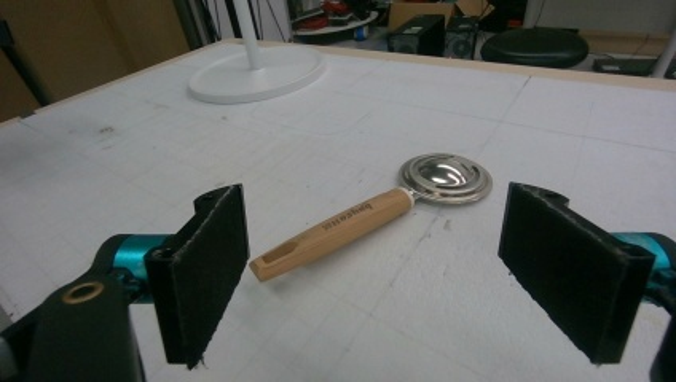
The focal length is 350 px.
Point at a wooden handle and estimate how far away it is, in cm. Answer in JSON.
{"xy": [362, 218], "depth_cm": 23.2}
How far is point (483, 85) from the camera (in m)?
0.42
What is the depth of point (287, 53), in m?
0.58
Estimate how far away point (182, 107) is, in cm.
47.2
